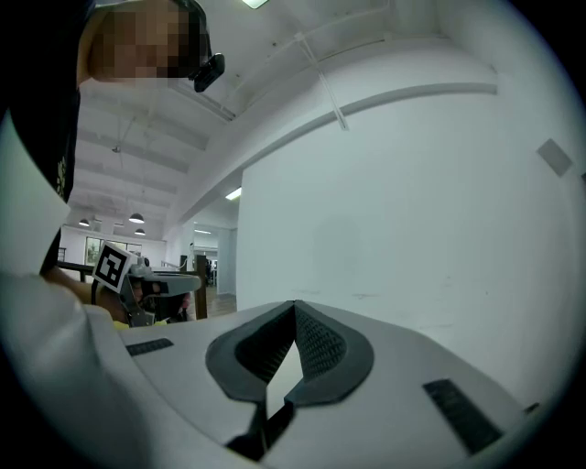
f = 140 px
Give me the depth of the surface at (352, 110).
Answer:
697 millimeters
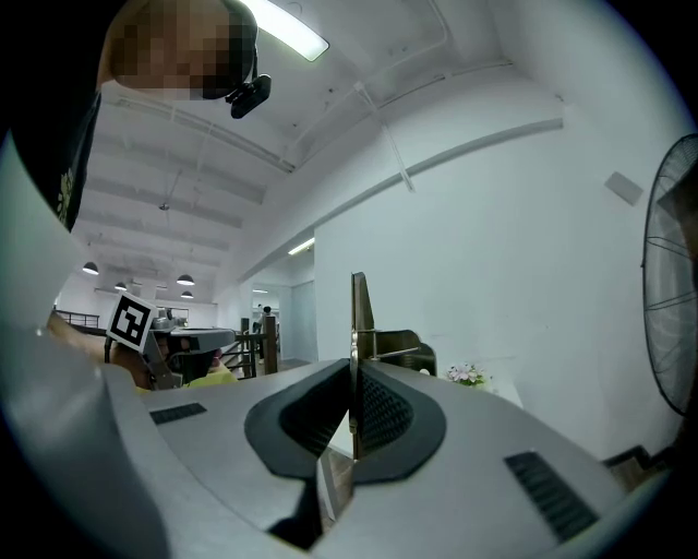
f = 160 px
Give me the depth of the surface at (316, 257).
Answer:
1607 millimeters
